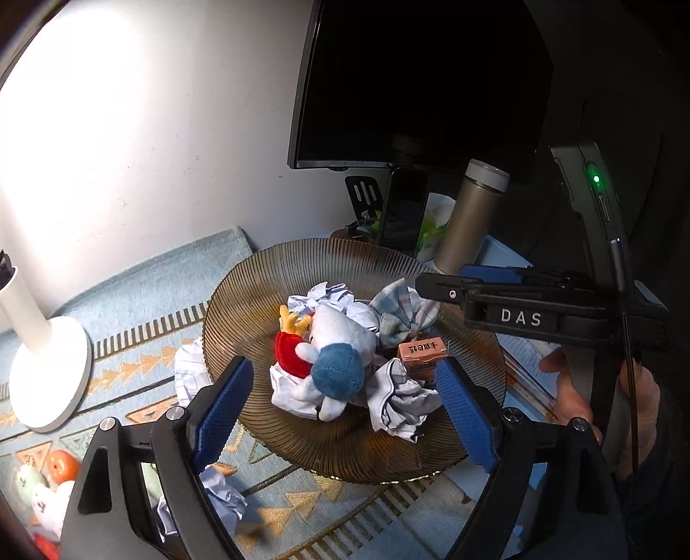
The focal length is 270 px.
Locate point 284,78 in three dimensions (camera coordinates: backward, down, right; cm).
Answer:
(-25.6, -26.9, -7.4)

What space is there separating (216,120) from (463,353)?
1.279 feet

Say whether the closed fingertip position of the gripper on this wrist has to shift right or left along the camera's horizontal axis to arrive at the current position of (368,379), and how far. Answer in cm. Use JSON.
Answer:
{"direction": "right", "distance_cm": 2.1}

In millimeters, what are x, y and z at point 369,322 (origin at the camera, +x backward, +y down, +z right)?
(-237, 32, 25)

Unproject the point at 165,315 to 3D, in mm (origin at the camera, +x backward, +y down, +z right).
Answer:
(-267, 33, -212)

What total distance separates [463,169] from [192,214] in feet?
1.384

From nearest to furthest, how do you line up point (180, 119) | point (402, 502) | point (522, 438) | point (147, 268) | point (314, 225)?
point (522, 438) → point (402, 502) → point (180, 119) → point (147, 268) → point (314, 225)

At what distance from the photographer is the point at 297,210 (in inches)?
16.00

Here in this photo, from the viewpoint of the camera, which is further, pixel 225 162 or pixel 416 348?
pixel 225 162

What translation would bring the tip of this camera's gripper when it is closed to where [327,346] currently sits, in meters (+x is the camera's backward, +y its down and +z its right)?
(-0.052, 0.007, -0.010)

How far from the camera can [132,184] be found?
0.219 meters

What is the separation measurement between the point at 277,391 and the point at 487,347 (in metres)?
0.202

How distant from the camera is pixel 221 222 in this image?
0.334 metres

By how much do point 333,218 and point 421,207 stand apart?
0.529ft

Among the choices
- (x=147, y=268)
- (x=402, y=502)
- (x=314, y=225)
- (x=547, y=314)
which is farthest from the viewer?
(x=314, y=225)

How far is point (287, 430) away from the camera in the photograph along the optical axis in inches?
6.86

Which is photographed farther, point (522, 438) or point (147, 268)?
point (147, 268)

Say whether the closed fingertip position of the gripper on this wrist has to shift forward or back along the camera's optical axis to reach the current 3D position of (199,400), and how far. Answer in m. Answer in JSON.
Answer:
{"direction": "back", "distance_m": 0.054}

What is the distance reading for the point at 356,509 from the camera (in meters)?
0.154

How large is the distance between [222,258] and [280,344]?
0.721 ft

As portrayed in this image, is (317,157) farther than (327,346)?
Yes

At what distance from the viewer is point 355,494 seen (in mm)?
166

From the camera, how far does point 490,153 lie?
1.260 feet

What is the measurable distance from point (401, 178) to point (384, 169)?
13.1 cm

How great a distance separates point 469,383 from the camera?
89mm

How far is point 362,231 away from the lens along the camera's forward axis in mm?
454

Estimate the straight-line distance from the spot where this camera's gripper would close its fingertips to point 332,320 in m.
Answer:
0.069
